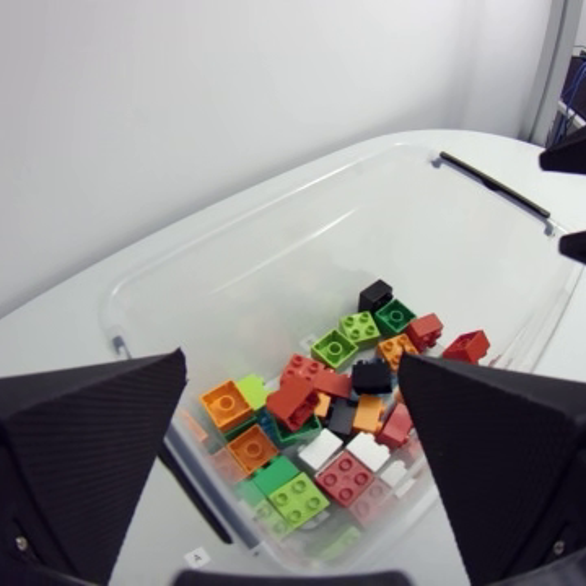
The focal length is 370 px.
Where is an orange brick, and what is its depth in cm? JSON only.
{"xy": [225, 404], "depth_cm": 27.9}
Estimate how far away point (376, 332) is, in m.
0.35
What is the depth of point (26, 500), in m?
0.04
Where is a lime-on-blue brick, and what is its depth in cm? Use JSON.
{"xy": [332, 350], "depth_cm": 34.4}
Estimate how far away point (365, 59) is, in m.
0.57
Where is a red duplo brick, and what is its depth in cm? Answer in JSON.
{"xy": [293, 401], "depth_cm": 28.3}
